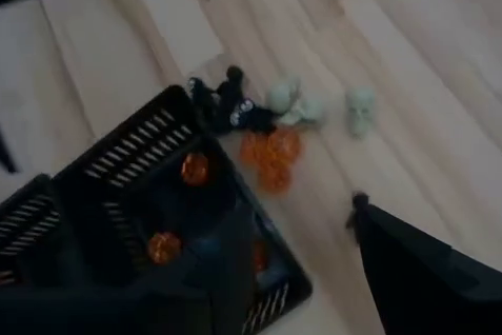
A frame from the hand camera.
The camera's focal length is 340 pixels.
Check whether the black basket at (15, 250) sits less than 20 inches away from the jaw tips.
Yep.

